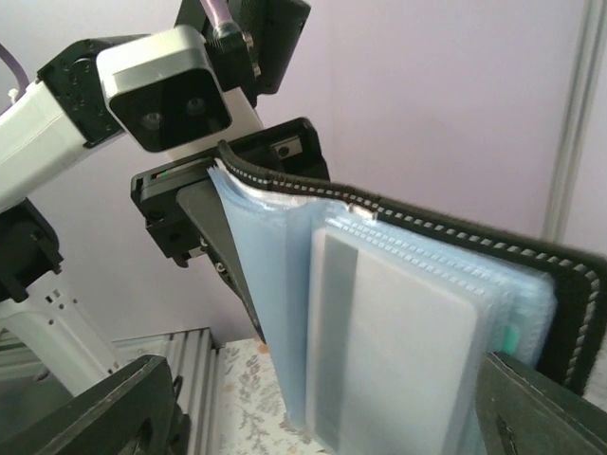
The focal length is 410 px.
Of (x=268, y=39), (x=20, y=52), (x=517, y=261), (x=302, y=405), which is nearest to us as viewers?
(x=517, y=261)

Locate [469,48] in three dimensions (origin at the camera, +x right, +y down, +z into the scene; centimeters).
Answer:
(26.8, -29.0, 64.9)

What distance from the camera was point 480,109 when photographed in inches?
27.40

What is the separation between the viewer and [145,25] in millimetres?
588

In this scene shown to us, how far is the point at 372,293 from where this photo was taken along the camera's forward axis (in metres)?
0.106

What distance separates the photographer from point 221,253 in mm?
179

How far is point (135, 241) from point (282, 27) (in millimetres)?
589

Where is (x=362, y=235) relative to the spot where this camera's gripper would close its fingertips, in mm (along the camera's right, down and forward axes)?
(10, -33, 13)

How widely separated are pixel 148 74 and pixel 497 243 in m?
0.133

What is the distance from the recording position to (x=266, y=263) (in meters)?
0.133

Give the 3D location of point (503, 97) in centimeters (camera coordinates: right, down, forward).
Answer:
(34.6, -22.6, 69.1)

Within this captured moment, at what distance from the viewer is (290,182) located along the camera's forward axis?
0.131 metres

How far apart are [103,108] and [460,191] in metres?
0.653

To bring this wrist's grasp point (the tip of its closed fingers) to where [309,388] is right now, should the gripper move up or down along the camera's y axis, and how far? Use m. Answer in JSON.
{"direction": "down", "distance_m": 0.022}

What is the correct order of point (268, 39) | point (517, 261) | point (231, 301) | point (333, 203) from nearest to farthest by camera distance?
point (517, 261) → point (333, 203) → point (268, 39) → point (231, 301)

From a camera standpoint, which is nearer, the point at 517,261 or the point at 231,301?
the point at 517,261

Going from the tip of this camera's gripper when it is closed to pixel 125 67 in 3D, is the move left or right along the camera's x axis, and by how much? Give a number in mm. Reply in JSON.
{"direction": "left", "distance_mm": 72}

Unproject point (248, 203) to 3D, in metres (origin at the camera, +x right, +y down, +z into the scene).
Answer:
(-0.018, -0.008, 0.137)

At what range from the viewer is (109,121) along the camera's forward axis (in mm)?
281

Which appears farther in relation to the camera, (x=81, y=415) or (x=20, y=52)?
(x=20, y=52)

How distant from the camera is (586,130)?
27.94 inches

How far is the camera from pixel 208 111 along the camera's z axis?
0.173 metres

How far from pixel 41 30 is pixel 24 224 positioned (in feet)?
1.099

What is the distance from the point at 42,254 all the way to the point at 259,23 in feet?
1.094

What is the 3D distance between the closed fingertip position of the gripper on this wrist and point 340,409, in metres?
0.046

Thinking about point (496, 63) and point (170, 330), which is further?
point (170, 330)

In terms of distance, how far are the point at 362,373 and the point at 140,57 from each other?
13.8 centimetres
